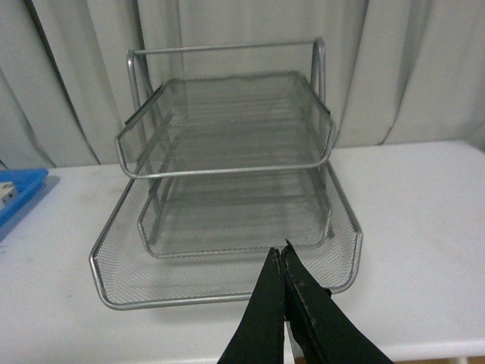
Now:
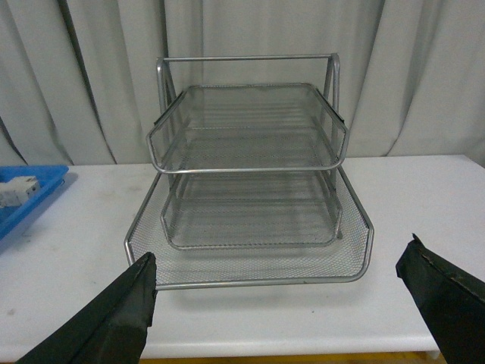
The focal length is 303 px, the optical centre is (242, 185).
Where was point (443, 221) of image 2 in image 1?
[442, 214]
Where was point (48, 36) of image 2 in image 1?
[12, 31]
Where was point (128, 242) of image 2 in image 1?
[93, 257]
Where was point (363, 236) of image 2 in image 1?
[351, 241]
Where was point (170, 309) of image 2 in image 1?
[149, 323]
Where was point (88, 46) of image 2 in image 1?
[57, 41]
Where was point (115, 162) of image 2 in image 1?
[99, 163]
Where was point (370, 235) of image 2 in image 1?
[359, 239]
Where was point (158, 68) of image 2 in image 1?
[129, 62]
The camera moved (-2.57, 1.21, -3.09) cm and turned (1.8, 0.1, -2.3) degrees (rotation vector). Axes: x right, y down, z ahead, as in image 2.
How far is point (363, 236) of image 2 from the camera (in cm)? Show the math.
In image 1: (351, 241)
Lens distortion: small
With the camera's turn undone = (351, 241) rotated by (-1.8, -0.1, 2.3) degrees = (349, 255)
Shift in y = 255 - 236 = 19 px
Pixels from centre = 255 - 185 = 70 px
Depth = (focal length * move down - pixels from centre * move ahead) / shift = (303 * 1.21 - 70 * (-3.09)) / 19 = (366.63 - (-216.3)) / 19 = 582.93 / 19 = 30.7 cm
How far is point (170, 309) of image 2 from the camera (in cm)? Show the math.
In image 1: (149, 323)
Lens distortion: small
With the camera's turn undone = (149, 323) rotated by (-1.8, -0.1, 2.3) degrees = (141, 331)
Shift in x = 141 - 170 = -29 px
Pixels from centre = 141 - 242 = -101 px
Depth = (focal length * move right - pixels from centre * move ahead) / shift = (303 * (-2.57) - (-101) * (-3.09)) / (-29) = (-778.71 - 312.09) / (-29) = -1090.8 / (-29) = 37.6 cm
